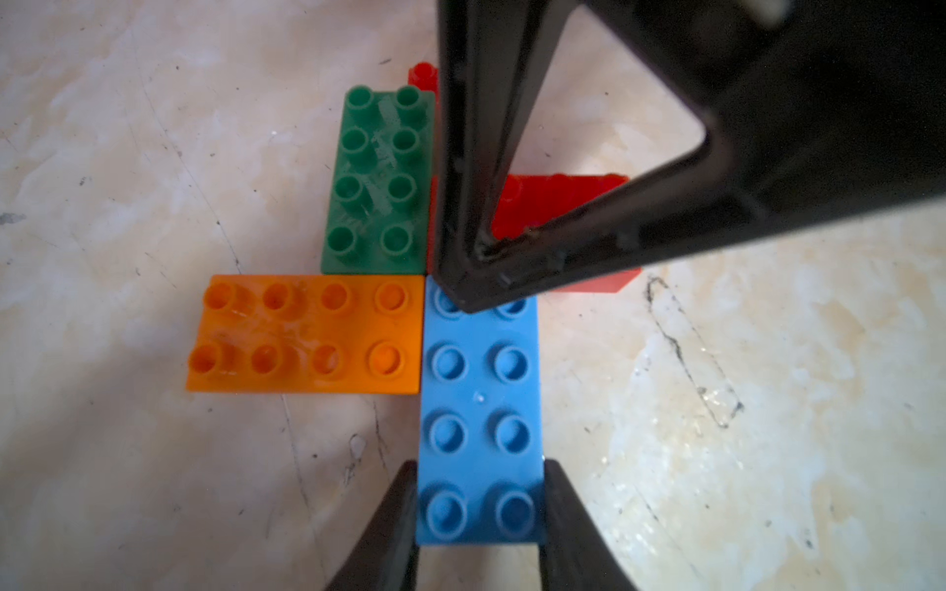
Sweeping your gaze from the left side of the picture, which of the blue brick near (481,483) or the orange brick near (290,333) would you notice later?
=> the blue brick
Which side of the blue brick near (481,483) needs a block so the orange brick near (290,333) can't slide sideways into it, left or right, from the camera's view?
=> left
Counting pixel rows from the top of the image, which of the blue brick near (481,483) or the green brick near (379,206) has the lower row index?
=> the green brick
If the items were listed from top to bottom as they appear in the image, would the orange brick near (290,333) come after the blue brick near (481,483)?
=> no
